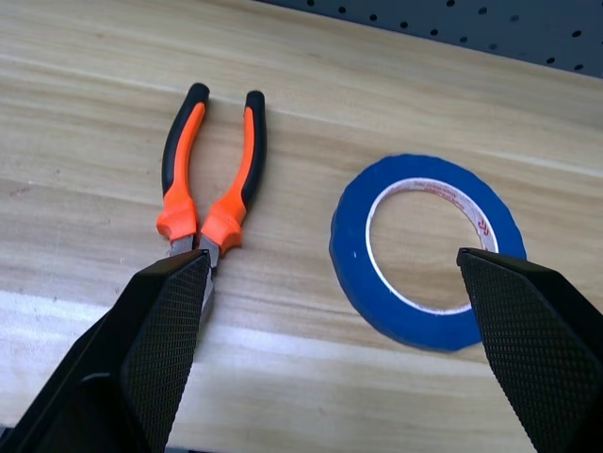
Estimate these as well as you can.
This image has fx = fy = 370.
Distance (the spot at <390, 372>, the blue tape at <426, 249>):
73 millimetres
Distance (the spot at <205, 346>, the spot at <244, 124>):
125 millimetres
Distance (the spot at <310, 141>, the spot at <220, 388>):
149 millimetres
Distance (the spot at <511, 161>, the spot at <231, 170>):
193 millimetres
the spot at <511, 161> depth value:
257 millimetres
